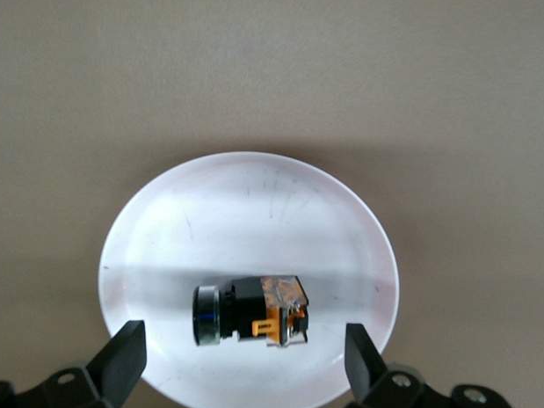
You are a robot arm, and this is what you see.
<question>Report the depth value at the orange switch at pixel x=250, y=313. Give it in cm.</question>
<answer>Approx. 19.4 centimetres</answer>
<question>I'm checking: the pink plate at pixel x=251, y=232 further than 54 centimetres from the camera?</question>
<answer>No</answer>
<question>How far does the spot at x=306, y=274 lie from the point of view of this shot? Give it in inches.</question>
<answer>Approx. 8.7 inches</answer>
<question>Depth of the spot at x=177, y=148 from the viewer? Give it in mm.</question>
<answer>Approx. 205 millimetres</answer>
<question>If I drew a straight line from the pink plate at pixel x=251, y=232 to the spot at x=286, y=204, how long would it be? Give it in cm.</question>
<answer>Approx. 2.8 centimetres</answer>
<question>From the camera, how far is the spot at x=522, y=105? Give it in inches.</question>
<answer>Approx. 7.7 inches</answer>
